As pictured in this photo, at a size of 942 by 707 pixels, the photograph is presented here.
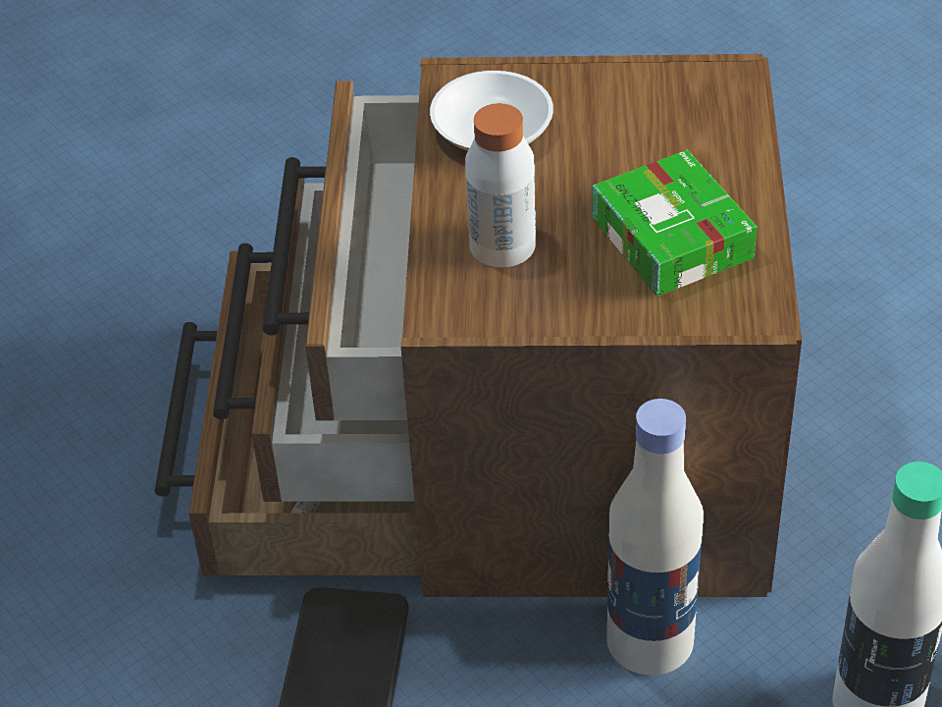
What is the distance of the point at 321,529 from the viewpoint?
1.385 m

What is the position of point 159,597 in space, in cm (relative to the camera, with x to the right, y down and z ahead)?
(-22.2, 17.3, 142.4)

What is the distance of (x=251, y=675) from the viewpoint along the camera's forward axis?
137.6cm

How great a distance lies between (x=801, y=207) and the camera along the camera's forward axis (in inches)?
66.07

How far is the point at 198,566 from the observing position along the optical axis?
4.731ft

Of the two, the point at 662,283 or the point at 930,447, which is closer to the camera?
the point at 662,283

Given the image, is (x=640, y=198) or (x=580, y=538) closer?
(x=640, y=198)

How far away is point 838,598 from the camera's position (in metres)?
1.402

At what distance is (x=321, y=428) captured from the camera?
1403 mm

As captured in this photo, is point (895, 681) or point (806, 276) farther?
point (806, 276)

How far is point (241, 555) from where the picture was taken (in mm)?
1408

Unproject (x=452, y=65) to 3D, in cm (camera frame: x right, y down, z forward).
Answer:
(-1.3, -20.4, 141.7)

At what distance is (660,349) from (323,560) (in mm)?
324

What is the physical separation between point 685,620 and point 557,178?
30.6 centimetres

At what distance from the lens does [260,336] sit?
157.2cm

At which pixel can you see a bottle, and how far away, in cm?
(896, 601), 121.8 cm

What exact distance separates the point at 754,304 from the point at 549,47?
654 millimetres

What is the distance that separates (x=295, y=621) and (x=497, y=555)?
15.2cm
